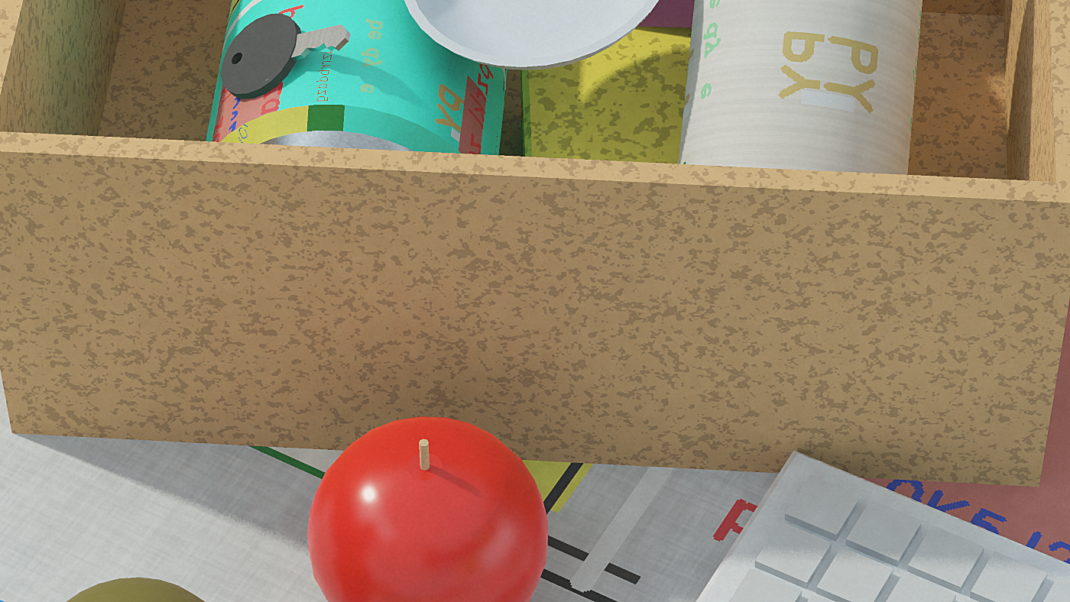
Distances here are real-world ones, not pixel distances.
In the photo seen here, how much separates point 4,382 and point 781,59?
0.242 meters

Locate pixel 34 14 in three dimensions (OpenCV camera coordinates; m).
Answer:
(-0.142, -0.081, 1.000)

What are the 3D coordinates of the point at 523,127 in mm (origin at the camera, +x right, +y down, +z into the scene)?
(-3, -52, 1060)

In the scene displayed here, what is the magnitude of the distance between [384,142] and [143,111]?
14.7cm

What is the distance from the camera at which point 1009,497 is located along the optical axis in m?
1.016

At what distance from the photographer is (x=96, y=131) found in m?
1.108

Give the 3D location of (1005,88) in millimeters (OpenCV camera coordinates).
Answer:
(150, -68, 1121)

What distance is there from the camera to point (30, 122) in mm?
1001

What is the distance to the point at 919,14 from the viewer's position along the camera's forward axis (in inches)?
40.18

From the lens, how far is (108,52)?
1.122 metres

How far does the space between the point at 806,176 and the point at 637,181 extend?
4.5 cm

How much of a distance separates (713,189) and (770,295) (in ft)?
0.145

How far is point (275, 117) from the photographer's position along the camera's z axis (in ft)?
3.286

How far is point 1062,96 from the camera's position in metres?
0.955

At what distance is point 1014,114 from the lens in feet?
3.545

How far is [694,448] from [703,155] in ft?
0.281

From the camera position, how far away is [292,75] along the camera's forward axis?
1009 mm

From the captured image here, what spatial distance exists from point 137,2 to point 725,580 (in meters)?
0.305
